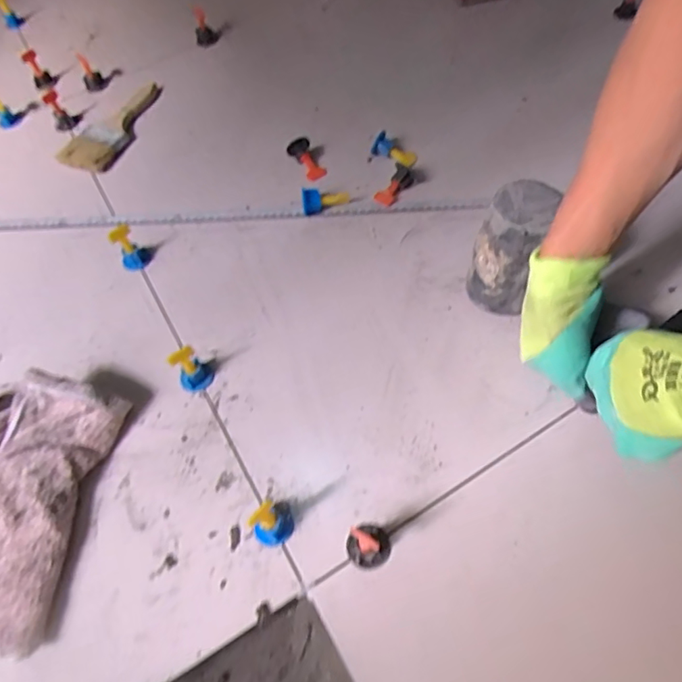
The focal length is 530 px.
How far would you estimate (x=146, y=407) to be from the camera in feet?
1.704

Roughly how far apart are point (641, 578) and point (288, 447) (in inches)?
12.06

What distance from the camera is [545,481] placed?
45.1cm

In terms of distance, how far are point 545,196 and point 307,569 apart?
0.377m

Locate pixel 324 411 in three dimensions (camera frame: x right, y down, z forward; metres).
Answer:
(-0.015, 0.068, 0.512)

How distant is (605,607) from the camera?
0.399 meters

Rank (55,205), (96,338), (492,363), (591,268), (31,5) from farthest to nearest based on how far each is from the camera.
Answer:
(31,5) > (55,205) > (96,338) > (492,363) > (591,268)

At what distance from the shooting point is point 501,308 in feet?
1.682

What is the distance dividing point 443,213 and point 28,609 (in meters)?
0.548

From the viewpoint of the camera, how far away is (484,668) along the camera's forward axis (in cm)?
39.1

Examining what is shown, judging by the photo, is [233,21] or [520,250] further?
[233,21]

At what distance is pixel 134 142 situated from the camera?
707 millimetres

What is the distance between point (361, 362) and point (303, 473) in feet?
0.415

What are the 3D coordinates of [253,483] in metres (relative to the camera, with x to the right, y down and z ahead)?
(-0.078, 0.127, 0.473)

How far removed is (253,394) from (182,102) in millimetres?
485

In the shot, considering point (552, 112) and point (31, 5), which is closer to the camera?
point (552, 112)

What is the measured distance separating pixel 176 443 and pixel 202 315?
0.480 feet

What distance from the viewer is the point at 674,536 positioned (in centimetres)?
40.9

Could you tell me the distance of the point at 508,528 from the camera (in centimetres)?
43.6

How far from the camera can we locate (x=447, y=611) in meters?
0.410

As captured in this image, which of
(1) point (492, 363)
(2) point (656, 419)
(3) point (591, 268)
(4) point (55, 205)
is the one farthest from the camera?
(4) point (55, 205)

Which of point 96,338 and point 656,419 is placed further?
point 96,338

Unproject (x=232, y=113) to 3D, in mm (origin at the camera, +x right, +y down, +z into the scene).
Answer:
(-161, -338, 781)
